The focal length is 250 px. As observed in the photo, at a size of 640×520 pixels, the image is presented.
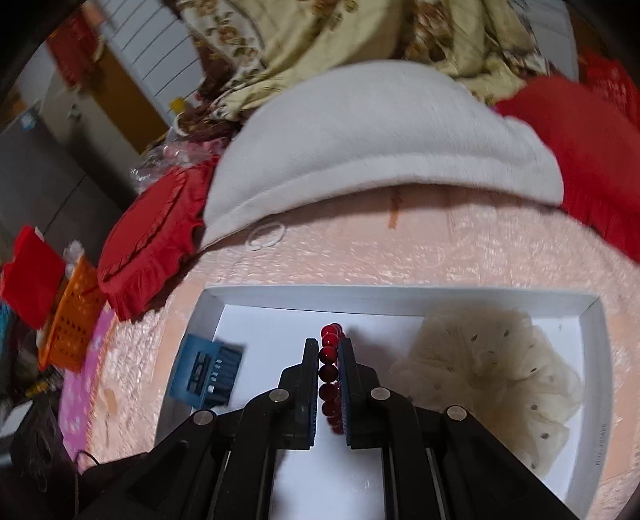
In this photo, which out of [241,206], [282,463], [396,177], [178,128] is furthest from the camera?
[178,128]

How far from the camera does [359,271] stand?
0.207 meters

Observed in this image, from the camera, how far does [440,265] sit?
181mm

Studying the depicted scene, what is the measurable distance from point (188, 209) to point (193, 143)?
0.532 metres

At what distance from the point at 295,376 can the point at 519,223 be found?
218mm

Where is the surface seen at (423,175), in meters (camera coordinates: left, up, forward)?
(-0.079, 0.086, 0.168)

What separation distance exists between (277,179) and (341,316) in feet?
0.469

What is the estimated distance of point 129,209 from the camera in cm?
35.3

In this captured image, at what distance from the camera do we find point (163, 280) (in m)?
0.257

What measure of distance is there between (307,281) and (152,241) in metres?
0.224

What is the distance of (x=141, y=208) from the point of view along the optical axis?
32.2 centimetres

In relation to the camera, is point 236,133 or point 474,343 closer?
point 474,343

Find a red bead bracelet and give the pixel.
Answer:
(329, 372)

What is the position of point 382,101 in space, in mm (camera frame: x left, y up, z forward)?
(-53, 161, 170)

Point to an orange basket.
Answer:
(72, 332)

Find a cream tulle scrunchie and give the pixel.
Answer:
(492, 380)

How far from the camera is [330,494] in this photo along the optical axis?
0.398ft

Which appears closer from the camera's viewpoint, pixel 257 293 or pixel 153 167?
pixel 257 293

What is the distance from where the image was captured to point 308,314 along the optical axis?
20.3 cm

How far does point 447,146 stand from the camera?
0.155 m
